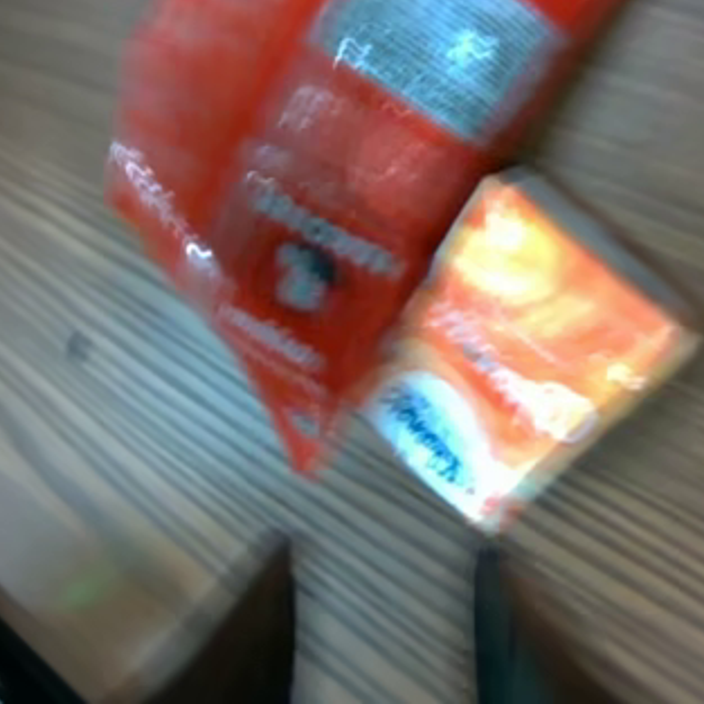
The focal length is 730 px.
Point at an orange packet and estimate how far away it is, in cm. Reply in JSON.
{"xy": [538, 347], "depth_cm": 16.3}
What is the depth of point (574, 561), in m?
0.195
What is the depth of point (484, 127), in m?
0.166
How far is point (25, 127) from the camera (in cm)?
28.6
